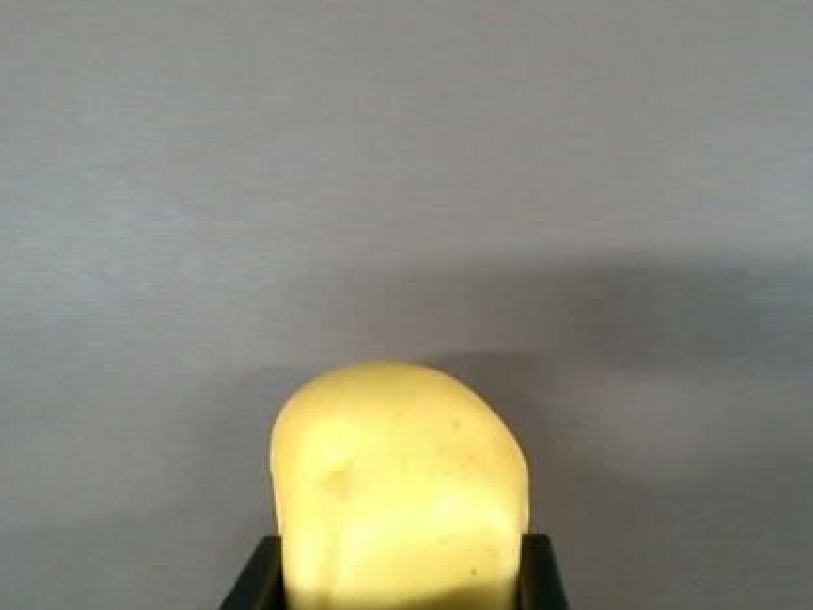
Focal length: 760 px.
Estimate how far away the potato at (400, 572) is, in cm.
14.0
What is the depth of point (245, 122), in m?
0.20
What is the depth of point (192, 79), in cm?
19.7
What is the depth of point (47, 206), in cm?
19.7
